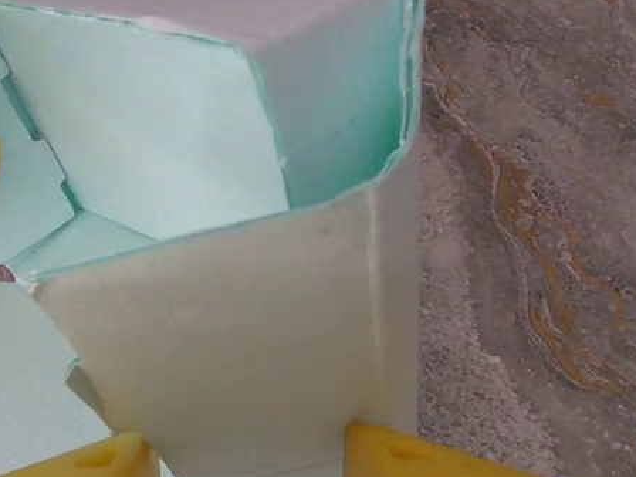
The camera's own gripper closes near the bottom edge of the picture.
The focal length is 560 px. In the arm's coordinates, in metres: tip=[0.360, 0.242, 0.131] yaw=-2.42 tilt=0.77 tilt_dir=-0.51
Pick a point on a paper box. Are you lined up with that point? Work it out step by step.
Paper box: at (213, 293)
Going straight down, the gripper lands at: (253, 454)
Gap right in the picture ~ 0.003 m
Gap up in the picture ~ 0.023 m
Picture right, in the arm's axes = (cos(yaw), sin(yaw)) = (cos(-2.42), sin(-2.42)) = (-0.751, -0.661)
Picture up, in the arm's axes = (-sin(yaw), cos(yaw)) = (0.661, -0.751)
Move = gap right * picture right + gap up * picture up = 0.003 * (-0.751, -0.661) + 0.023 * (0.661, -0.751) = (0.013, -0.019) m
Target = tip + move = (0.360, 0.242) + (0.013, -0.019) = (0.373, 0.223) m
Length of the move = sqrt(0.013**2 + (-0.019)**2) = 0.023 m
Lined up (within 0.02 m)? 0.023 >= 0.02, so no
